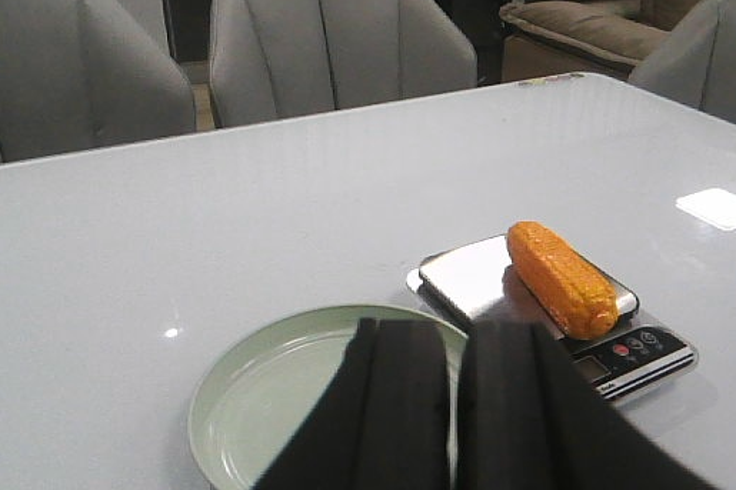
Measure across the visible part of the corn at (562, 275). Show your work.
True span ≈ 4.3 cm
Endpoints: (539, 299), (580, 258)
Span in the image = √((580 - 539)² + (299 - 258)²) = 58 px
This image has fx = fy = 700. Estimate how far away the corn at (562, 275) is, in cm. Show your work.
Distance from the camera = focal length · true span / span in the image = 700 · 4.3 / 58 = 51.9 cm
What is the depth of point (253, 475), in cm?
41.2
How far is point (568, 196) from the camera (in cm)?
79.2
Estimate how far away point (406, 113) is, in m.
1.005
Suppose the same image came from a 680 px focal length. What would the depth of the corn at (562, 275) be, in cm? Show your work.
Distance from the camera = focal length · true span / span in the image = 680 · 4.3 / 58 = 50.4 cm
